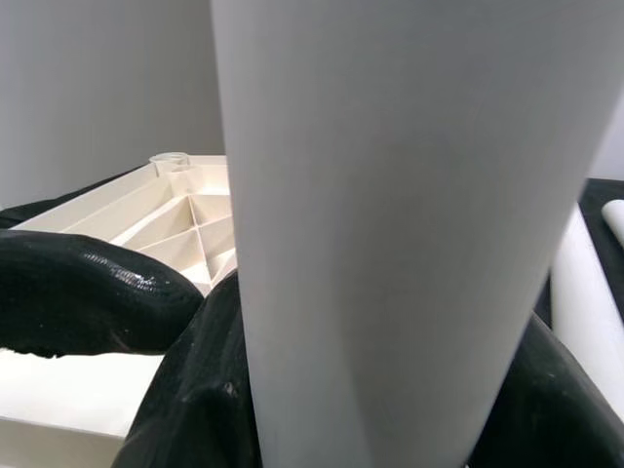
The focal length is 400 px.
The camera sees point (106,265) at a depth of 79 mm.
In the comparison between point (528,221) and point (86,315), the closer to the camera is point (528,221).
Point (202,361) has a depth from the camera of 58 mm.
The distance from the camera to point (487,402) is 58 mm.
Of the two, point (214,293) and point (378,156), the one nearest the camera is point (378,156).
